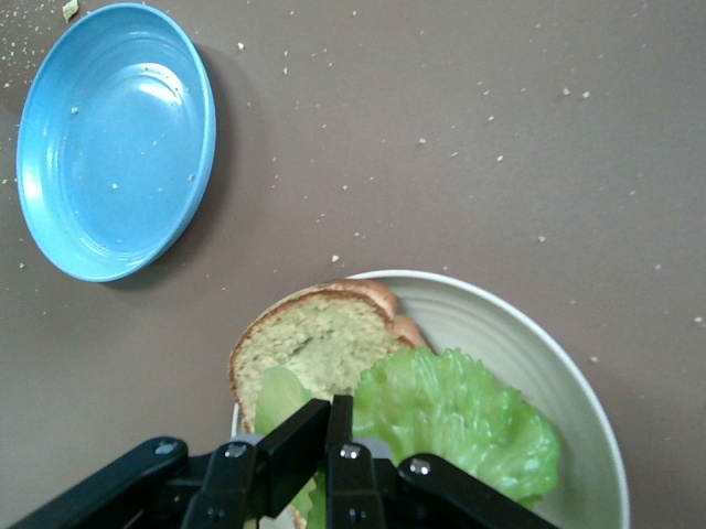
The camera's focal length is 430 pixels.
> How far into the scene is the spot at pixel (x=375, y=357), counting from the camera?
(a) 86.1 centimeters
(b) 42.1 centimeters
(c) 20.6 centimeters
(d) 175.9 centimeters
c
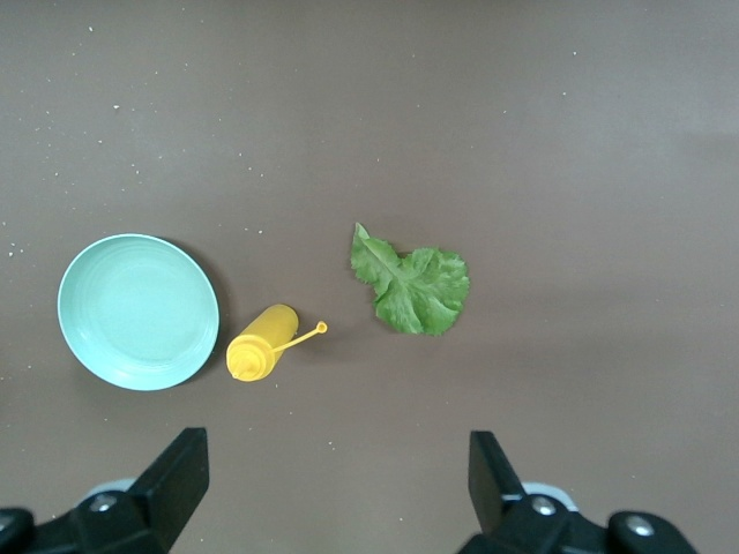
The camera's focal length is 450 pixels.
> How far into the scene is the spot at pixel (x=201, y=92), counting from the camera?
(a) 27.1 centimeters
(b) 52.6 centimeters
b
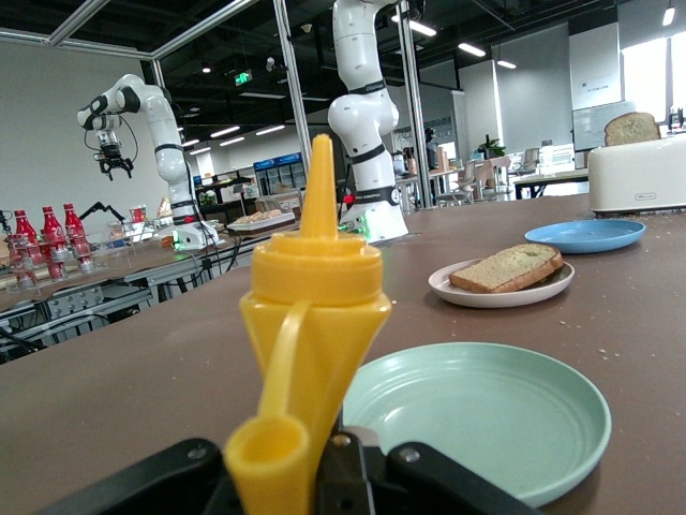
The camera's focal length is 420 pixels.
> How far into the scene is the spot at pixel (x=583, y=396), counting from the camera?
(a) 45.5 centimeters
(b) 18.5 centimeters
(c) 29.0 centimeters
c
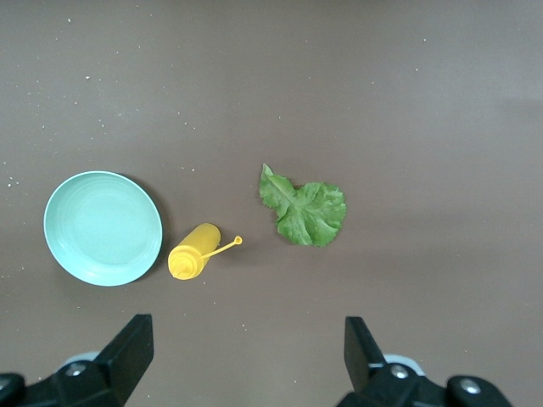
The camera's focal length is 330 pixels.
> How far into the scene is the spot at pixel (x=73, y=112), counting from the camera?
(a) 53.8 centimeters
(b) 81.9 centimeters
a
